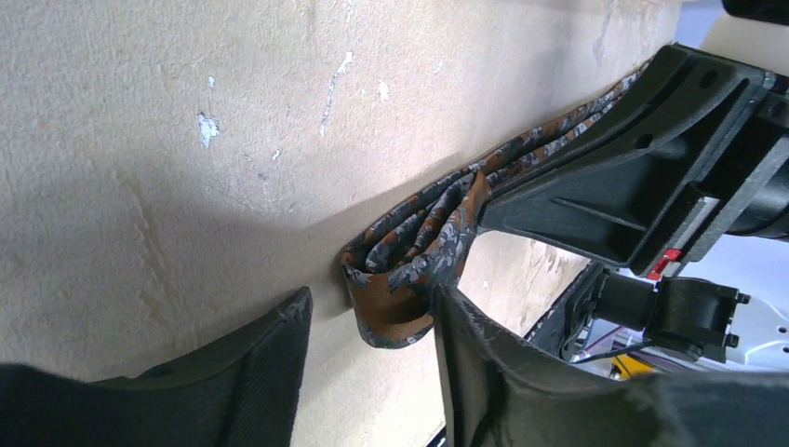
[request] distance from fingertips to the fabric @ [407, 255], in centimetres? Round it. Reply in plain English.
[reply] Distance is 2 cm.
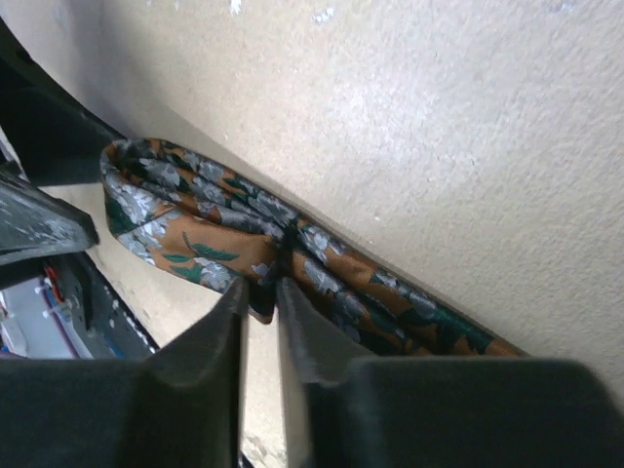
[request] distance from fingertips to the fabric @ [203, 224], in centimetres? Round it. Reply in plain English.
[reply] Distance is 3 cm.
